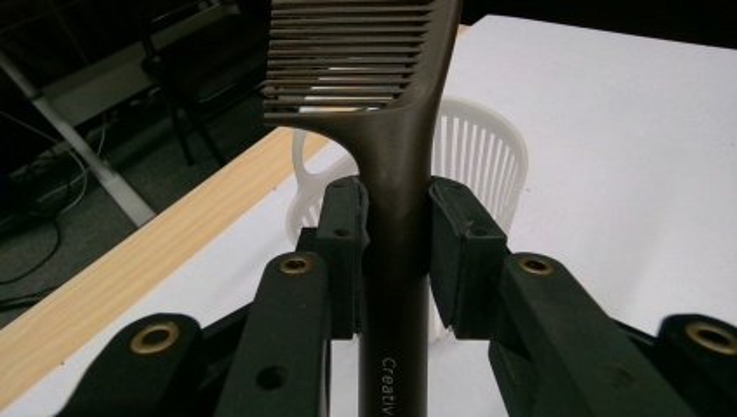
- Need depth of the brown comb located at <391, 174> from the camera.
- 0.09 m
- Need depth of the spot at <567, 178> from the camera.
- 0.31 m
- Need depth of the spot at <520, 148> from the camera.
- 0.20 m
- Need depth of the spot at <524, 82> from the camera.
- 0.40 m
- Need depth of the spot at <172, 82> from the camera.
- 1.00 m
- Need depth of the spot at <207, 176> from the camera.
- 1.40 m
